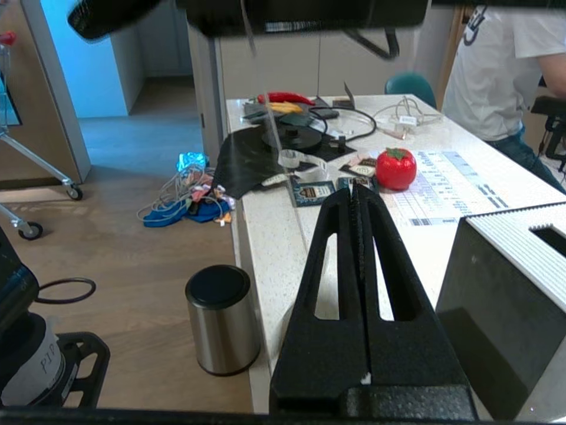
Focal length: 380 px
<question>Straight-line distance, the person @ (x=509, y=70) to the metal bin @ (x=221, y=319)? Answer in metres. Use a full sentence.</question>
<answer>Measured in 3D, the distance from the person @ (x=509, y=70) to the metal bin @ (x=221, y=319) is 1.22 meters.</answer>
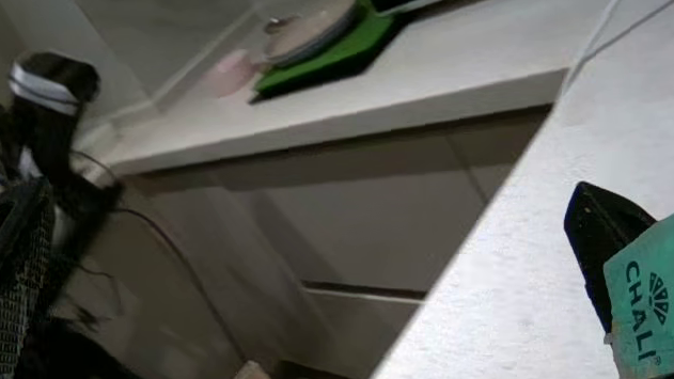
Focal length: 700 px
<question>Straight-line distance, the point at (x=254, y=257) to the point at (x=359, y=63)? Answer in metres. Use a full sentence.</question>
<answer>Measured in 3D, the distance from the point at (x=254, y=257) to the point at (x=359, y=63) is 0.59 meters.</answer>
